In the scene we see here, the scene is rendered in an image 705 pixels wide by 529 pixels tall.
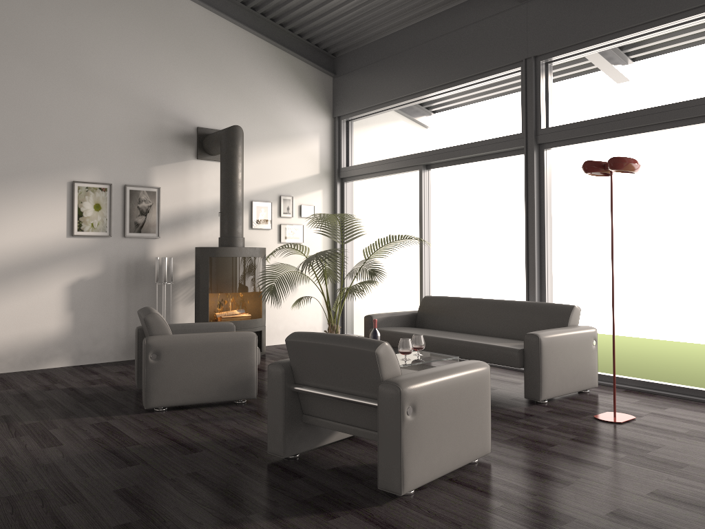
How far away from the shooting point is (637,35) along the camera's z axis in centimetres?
524

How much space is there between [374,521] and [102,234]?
500 cm

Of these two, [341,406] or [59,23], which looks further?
[59,23]

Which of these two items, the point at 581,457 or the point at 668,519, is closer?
the point at 668,519

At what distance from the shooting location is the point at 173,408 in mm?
4536

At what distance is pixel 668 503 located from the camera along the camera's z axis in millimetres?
2750

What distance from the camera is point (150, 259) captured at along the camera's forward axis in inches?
271

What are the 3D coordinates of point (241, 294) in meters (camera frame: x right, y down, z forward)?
(-1.27, 0.61, 6.97)

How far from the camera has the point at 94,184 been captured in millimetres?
6504

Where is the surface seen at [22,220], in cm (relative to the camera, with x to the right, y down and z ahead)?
(-329, -20, 608)

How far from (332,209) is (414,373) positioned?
18.5ft

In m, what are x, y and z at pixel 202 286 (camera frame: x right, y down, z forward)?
(-1.62, 0.50, 6.60)

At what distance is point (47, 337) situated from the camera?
20.3ft

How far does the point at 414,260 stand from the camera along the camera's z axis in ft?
30.9

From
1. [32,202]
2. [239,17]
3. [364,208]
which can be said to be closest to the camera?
[32,202]

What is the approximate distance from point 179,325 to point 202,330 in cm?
20

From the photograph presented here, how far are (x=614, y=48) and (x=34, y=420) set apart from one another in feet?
22.2

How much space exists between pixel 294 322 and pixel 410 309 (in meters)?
2.11

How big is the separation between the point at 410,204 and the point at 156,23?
174 inches

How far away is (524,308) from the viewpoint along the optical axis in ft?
18.0

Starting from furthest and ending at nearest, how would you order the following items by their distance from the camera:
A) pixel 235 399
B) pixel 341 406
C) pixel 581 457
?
pixel 235 399 > pixel 581 457 > pixel 341 406

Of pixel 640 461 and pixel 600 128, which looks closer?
pixel 640 461

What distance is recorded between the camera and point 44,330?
20.3 feet
